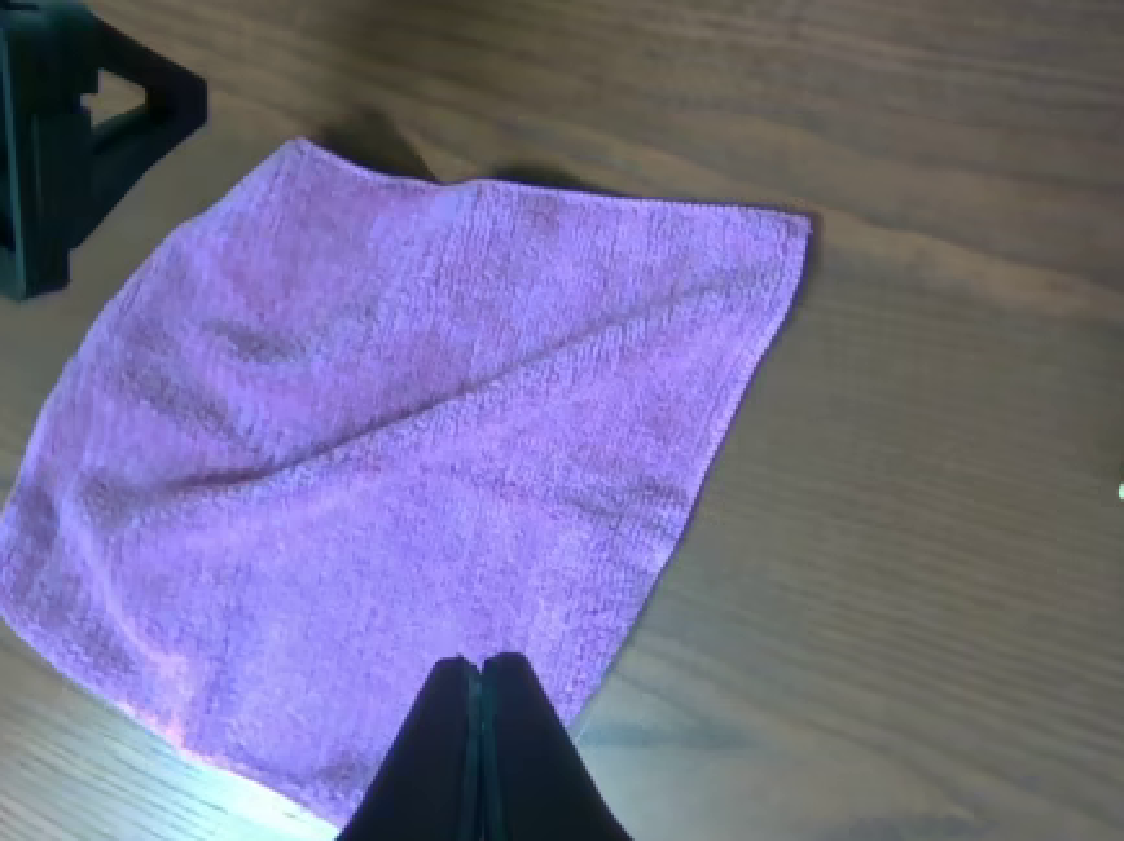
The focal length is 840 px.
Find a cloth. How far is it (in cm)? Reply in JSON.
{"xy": [387, 412], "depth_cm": 35.5}
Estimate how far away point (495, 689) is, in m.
0.082
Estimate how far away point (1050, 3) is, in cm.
29.7
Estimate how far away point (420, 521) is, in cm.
35.2
